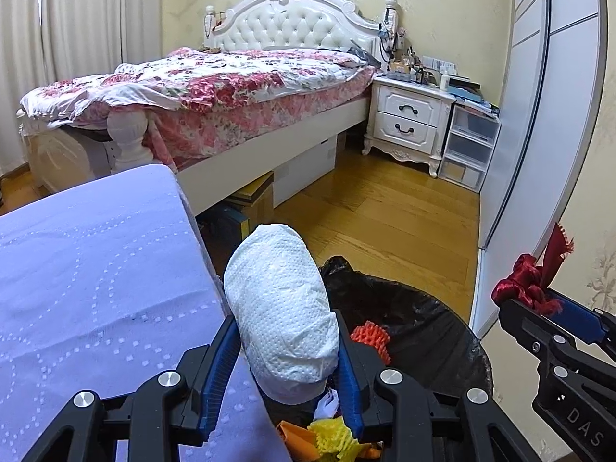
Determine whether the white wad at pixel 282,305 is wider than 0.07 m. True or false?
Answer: False
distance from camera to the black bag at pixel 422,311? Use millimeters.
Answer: Around 347 mm
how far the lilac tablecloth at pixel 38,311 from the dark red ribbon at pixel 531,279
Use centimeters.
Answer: Around 34.0 cm
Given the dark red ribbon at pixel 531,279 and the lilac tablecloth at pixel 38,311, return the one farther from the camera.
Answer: The lilac tablecloth
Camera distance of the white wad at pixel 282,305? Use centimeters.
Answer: Around 9.7 cm
